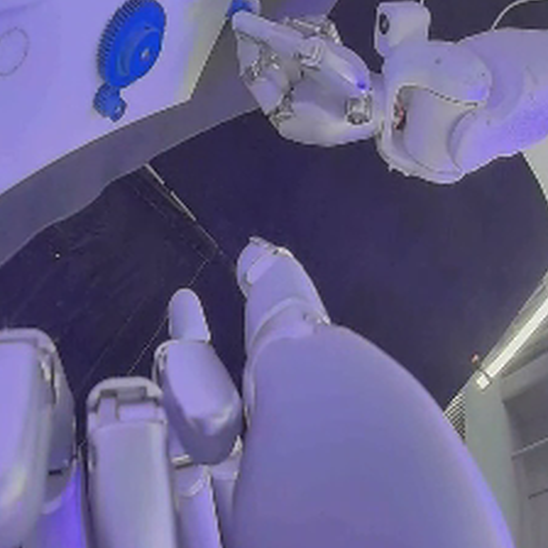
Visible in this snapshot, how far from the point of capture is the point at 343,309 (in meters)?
1.086

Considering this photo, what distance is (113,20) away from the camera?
197 millimetres

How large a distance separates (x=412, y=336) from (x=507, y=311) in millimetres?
398

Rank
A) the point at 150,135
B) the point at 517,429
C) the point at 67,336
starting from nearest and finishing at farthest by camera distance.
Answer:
the point at 150,135 → the point at 67,336 → the point at 517,429

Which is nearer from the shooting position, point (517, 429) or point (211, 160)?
point (211, 160)

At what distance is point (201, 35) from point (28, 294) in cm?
61.4

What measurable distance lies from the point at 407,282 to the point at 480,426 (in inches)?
64.11

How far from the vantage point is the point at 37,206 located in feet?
0.819

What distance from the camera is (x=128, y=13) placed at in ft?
0.653

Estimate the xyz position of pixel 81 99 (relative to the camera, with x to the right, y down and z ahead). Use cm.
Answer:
(-14.5, -11.4, 22.4)

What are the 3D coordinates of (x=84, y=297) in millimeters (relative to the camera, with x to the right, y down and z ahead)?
(-470, 29, 746)

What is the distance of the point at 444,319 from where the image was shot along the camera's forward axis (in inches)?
42.42

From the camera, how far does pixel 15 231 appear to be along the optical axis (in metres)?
0.235

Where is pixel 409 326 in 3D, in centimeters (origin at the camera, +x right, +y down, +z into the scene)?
(47.4, 13.5, 108.8)

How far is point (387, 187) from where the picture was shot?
1.007 m

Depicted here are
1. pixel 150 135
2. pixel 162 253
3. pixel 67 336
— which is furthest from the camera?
pixel 162 253

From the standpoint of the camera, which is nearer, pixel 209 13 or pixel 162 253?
pixel 209 13

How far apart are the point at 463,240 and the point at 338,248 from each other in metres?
0.436

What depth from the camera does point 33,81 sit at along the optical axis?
16.7 cm

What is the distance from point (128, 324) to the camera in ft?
2.677

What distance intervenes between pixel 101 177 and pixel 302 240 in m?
0.770

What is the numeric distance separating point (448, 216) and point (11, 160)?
44.15 inches

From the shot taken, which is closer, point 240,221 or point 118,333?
point 118,333
